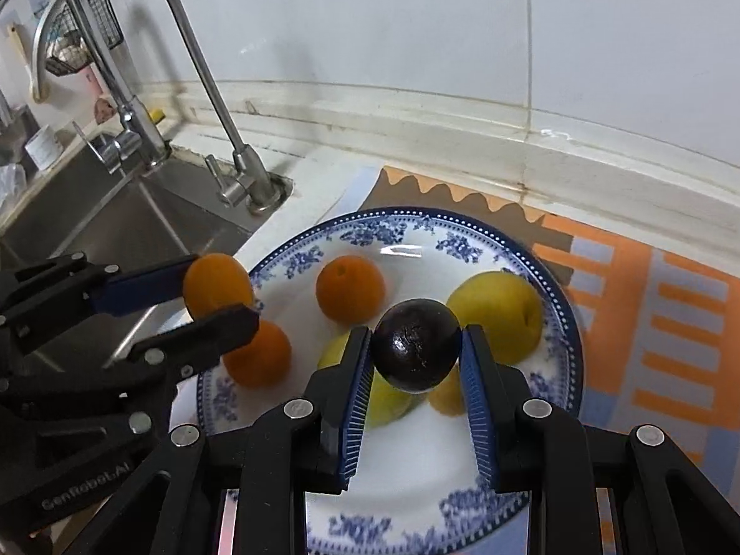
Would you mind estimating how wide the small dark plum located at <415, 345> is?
2.5 cm

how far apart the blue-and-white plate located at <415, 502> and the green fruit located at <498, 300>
10.2 cm

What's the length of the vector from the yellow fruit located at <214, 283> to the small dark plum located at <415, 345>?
9.2 cm

